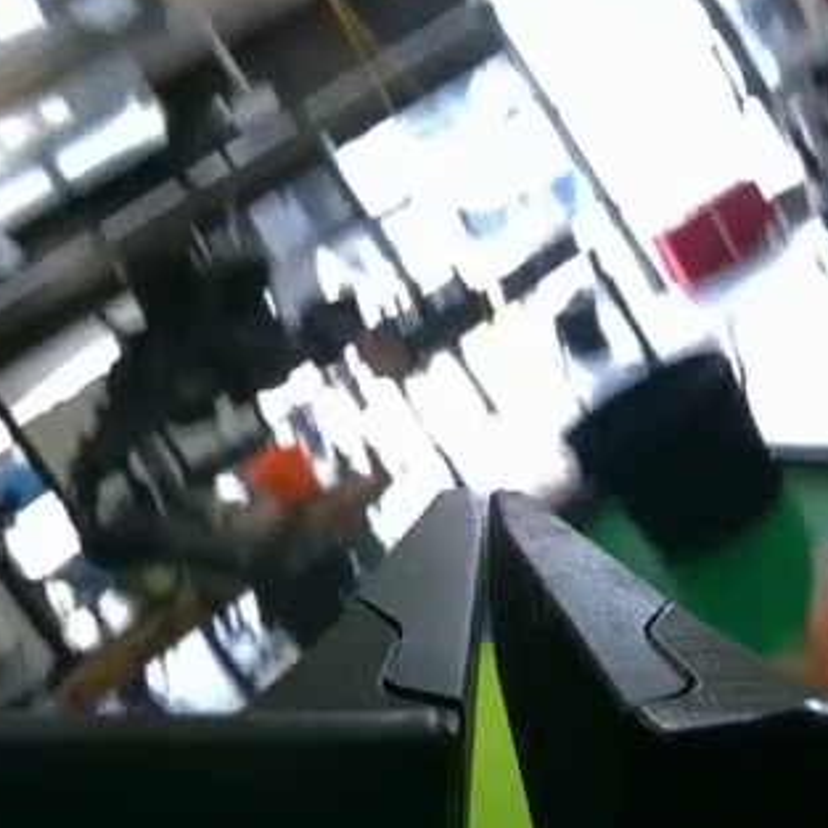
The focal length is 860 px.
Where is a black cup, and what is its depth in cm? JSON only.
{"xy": [667, 448], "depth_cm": 58.6}
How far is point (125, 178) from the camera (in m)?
4.436
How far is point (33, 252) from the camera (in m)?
4.284
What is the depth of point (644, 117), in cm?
459.6
